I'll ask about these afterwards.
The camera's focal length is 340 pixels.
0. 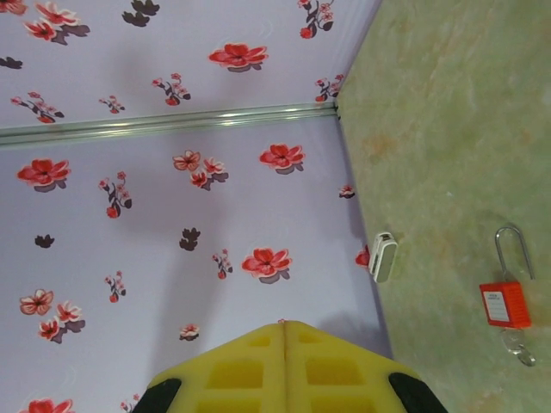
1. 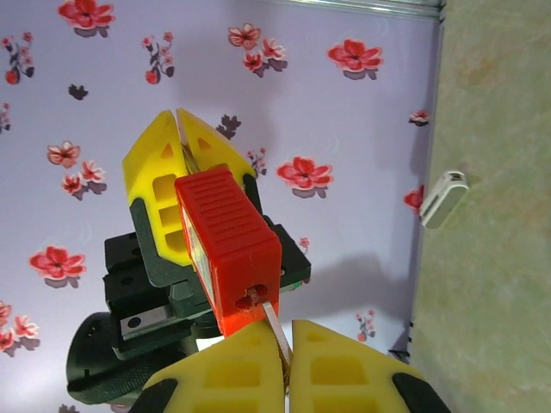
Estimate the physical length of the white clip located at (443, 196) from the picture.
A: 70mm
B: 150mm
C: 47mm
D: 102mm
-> D
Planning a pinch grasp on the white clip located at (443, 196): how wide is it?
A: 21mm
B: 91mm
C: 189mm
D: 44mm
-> D
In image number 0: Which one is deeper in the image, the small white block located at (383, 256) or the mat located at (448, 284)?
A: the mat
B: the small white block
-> B
